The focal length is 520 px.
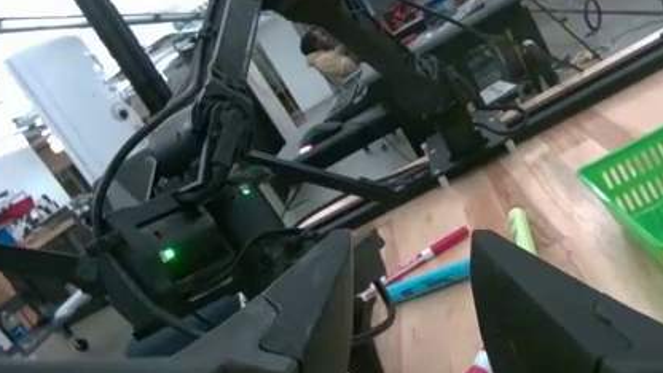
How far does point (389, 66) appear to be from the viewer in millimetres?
667

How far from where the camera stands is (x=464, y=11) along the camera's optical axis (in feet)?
3.943

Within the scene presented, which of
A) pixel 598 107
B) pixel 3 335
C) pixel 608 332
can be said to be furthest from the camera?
pixel 3 335

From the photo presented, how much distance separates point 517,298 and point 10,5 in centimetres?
435.5

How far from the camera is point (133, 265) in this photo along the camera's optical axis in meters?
0.351

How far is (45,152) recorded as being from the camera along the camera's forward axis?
408.9 cm

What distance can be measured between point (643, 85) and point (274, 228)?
21.25 inches

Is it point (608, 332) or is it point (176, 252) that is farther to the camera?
point (176, 252)

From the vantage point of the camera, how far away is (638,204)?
42.1cm

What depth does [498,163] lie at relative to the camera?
2.281ft

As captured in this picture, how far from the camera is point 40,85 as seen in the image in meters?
3.508

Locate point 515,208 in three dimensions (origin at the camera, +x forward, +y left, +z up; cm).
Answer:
(55.9, -20.2, -2.3)

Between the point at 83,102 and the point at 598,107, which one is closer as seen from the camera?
the point at 598,107

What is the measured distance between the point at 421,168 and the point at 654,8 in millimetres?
3525

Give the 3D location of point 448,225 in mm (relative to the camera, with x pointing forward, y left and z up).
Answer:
(618, -141, -46)

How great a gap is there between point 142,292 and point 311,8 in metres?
0.367

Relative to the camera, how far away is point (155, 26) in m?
4.000

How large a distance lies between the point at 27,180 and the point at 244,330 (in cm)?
464.5

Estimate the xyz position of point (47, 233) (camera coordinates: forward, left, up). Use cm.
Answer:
(391.0, 206.3, -33.7)

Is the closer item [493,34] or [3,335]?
[493,34]

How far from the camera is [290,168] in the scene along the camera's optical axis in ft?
2.539

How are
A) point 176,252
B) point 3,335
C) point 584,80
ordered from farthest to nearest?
point 3,335 → point 584,80 → point 176,252

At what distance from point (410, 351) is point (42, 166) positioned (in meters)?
4.334
